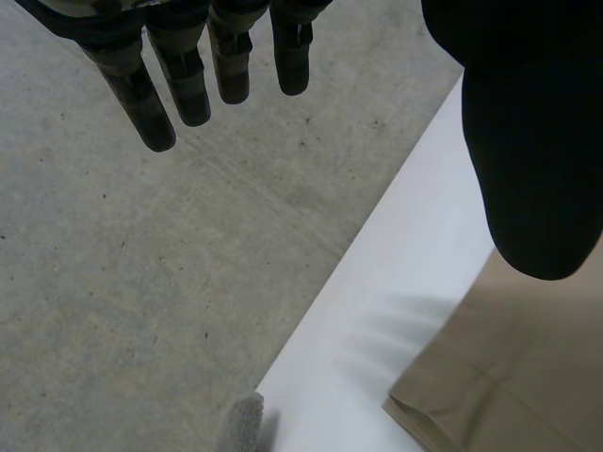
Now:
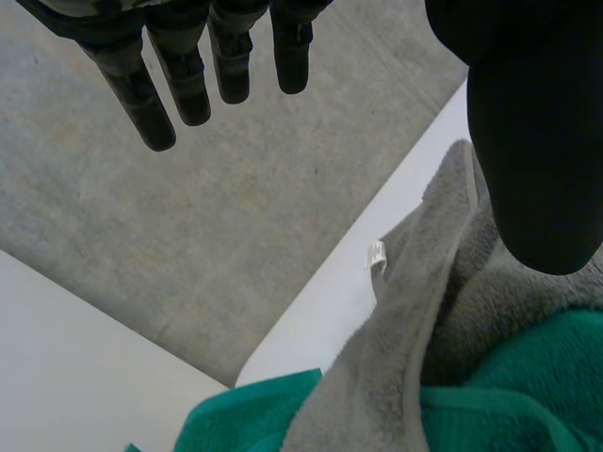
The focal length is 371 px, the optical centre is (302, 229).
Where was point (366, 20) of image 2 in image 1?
[253, 171]
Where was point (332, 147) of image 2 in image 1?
[223, 306]
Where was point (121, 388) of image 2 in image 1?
out of view
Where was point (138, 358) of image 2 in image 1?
out of view
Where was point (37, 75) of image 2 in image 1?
out of view
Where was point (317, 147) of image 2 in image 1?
[205, 307]
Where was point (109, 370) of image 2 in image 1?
out of view
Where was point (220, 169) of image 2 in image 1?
[88, 346]
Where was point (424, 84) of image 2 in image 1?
[323, 228]
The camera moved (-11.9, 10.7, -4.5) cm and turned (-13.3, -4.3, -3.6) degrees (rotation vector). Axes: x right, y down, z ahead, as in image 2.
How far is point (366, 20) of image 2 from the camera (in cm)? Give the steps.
Same point in image 1: (253, 171)
Lens distortion: small
Corrected for the turn = (253, 171) rotated by (13.3, 4.3, 3.6) degrees = (286, 76)
Parallax in x = 286 - 366 = -80 px
Pixels from centre = 286 - 302 = -16 px
Depth = (focal length * move right - pixels from centre * move ahead) / parallax = (371 * (-11.9) - (-16) * (-4.5)) / (-80) = (-4414.9 - 72) / (-80) = -4486.9 / (-80) = 56.1 cm
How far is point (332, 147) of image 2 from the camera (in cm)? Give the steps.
Same point in image 1: (223, 306)
Lens distortion: small
Corrected for the turn = (223, 306) rotated by (13.3, 4.3, 3.6) degrees = (251, 214)
Parallax in x = 251 - 332 = -81 px
Pixels from centre = 251 - 302 = -51 px
Depth = (focal length * move right - pixels from centre * move ahead) / parallax = (371 * (-11.9) - (-51) * (-4.5)) / (-81) = (-4414.9 - 229.5) / (-81) = -4644.4 / (-81) = 57.3 cm
